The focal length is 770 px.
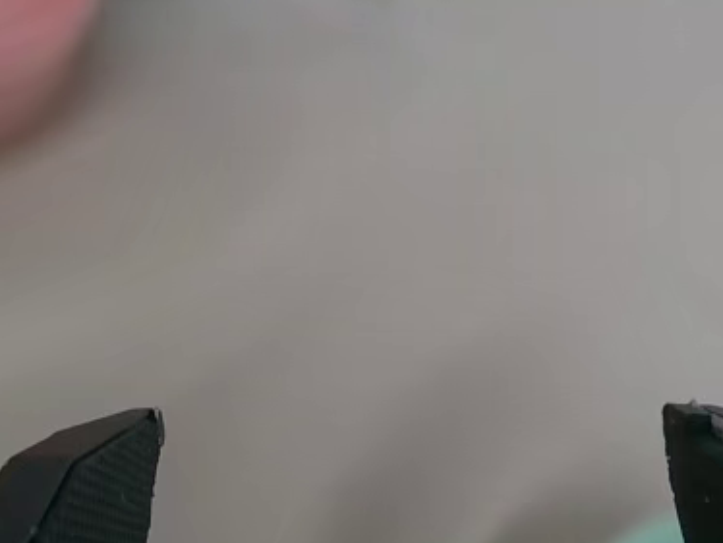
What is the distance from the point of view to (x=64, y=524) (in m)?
0.068

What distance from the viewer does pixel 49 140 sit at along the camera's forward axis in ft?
0.818

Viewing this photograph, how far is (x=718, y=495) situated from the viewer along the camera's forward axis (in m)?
0.085

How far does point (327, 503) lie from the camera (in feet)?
0.698

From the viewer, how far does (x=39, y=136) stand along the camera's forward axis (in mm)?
249

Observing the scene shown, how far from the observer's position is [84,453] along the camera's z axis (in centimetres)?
7.8

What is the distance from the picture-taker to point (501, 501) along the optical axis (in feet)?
0.780

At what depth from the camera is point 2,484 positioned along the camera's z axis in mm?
72

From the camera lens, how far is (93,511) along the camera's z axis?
0.248ft
